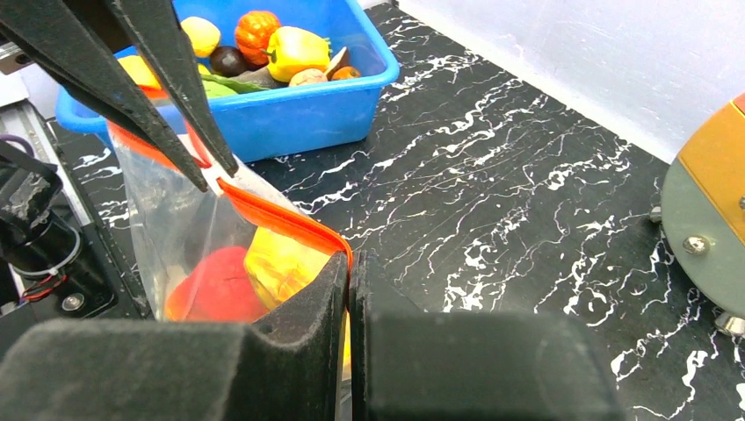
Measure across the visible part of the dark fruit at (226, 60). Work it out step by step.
Physical size ~ 5.1 cm
Endpoints: (211, 69), (240, 54)
Size in the image = sqrt((240 - 211)**2 + (69 - 54)**2) = 33 px
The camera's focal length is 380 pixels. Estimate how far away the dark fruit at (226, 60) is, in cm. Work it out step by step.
Distance = focal length * physical size / size in the image = 380 * 5.1 / 33 = 58.7 cm
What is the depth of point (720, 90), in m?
0.521
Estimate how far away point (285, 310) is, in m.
0.089
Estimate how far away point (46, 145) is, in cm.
53.9
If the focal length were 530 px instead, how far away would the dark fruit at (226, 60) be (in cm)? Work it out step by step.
Distance = focal length * physical size / size in the image = 530 * 5.1 / 33 = 81.9 cm
